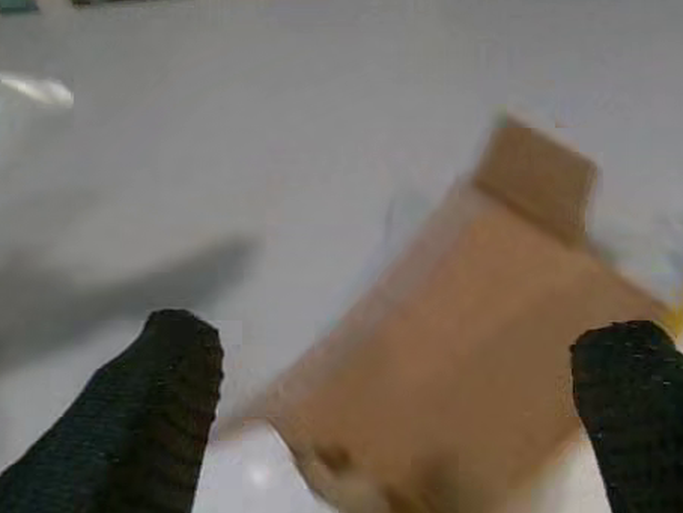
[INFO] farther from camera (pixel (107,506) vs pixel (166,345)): pixel (166,345)
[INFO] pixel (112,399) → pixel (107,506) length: 0.015 m
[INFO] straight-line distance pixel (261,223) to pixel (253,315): 0.063 m
